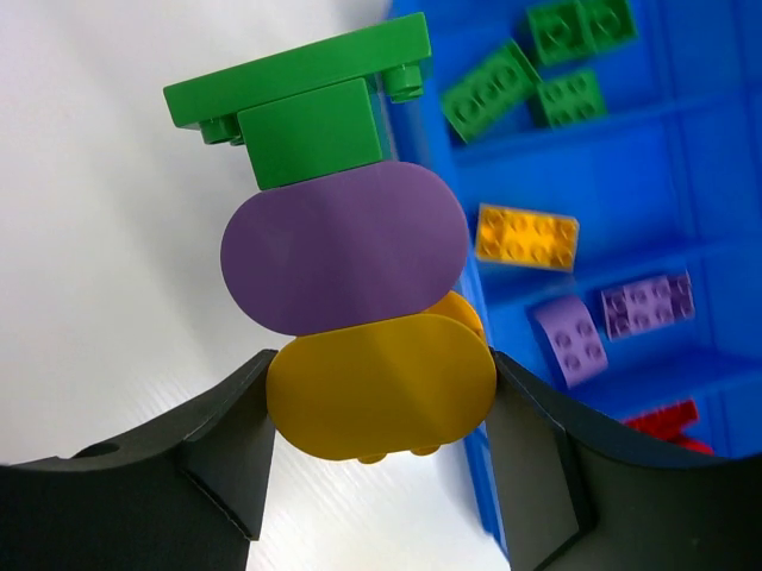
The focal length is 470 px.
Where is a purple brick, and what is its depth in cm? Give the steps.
Position in the image: (567, 324)
Opposite edges: (554, 300), (591, 376)
Span in pixels = √((591 - 554)² + (376 - 300)²) = 85 px
Physical span ≈ 5.5 cm
Distance from the camera = focal length · physical span / span in pixels = 470 · 5.5 / 85 = 30.4 cm
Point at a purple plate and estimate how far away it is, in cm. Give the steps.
Position in the image: (363, 244)
Opposite edges: (225, 281), (465, 220)
Span in pixels = √((465 - 225)² + (281 - 220)²) = 248 px
Physical span ≈ 6.2 cm
Distance from the camera = focal length · physical span / span in pixels = 470 · 6.2 / 248 = 11.8 cm
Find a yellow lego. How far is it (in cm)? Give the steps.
Position in the image: (514, 237)
Opposite edges: (478, 231), (576, 245)
Span in pixels = √((576 - 478)² + (245 - 231)²) = 99 px
Physical span ≈ 6.3 cm
Distance from the camera = focal length · physical span / span in pixels = 470 · 6.3 / 99 = 29.9 cm
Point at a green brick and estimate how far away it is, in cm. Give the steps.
Position in the image: (504, 80)
Opposite edges: (472, 70), (504, 112)
Span in pixels = √((504 - 472)² + (112 - 70)²) = 53 px
Physical span ≈ 3.1 cm
Distance from the camera = focal length · physical span / span in pixels = 470 · 3.1 / 53 = 27.5 cm
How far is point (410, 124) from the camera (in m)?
0.251
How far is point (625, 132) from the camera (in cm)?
30.7
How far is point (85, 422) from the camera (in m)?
0.272
